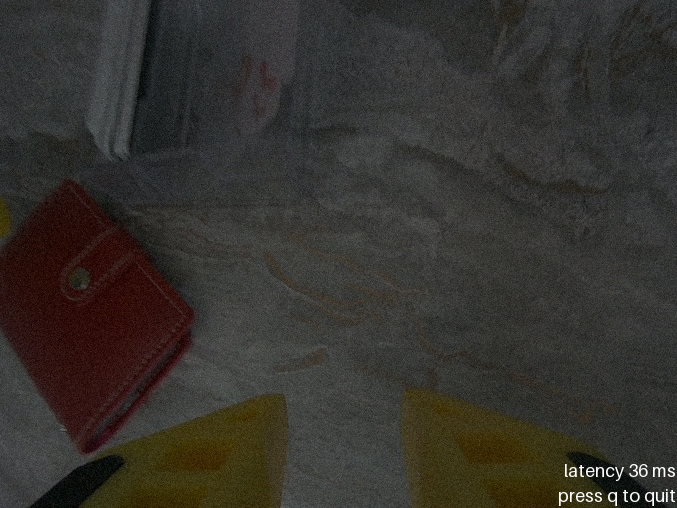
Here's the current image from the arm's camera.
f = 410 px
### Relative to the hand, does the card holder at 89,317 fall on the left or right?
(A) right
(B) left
B

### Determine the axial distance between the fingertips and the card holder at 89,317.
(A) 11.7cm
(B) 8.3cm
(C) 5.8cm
B

